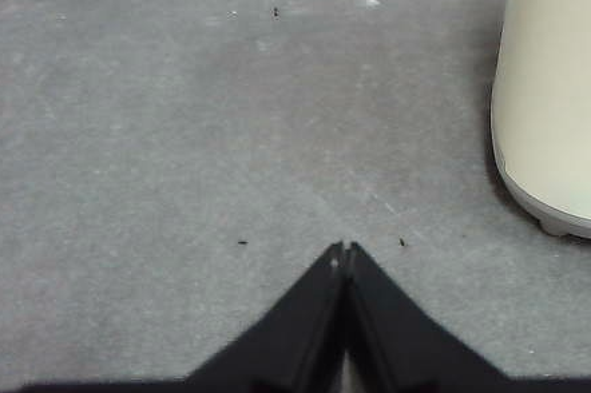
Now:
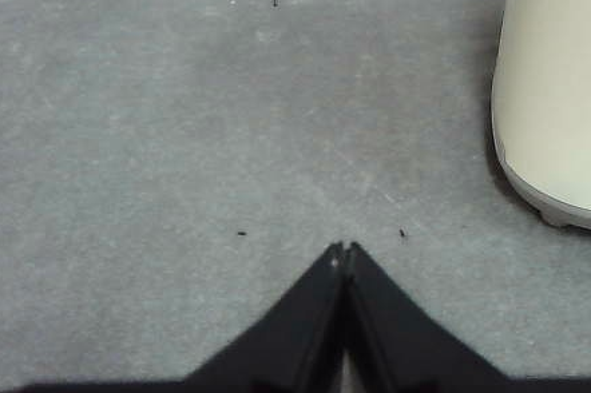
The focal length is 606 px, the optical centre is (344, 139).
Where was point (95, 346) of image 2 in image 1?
[96, 356]
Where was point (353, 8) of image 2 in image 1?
[354, 18]
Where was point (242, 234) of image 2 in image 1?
[243, 243]
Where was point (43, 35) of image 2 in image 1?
[45, 45]
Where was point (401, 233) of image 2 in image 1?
[401, 242]
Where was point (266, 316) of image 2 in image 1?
on the gripper
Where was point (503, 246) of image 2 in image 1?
[503, 256]
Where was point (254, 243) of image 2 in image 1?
[255, 253]
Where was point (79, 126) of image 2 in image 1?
[81, 135]
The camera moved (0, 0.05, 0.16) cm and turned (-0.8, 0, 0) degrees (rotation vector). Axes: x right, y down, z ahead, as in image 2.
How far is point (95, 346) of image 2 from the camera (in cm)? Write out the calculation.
Same point in image 1: (96, 356)
Lens distortion: small
Without the rotation = (96, 356) rotated by (0.8, 0, 0) degrees = (97, 347)
Disparity in x = 97 - 95 = 2 px, too small to triangulate
Depth by eye ≈ 23.1 cm
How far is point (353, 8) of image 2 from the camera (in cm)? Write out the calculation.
Same point in image 1: (354, 18)
Lens distortion: small
Without the rotation = (354, 18) rotated by (0.8, 0, 0) degrees = (354, 9)
Disparity in x = 354 - 353 = 1 px, too small to triangulate
Depth by eye ≈ 45.3 cm
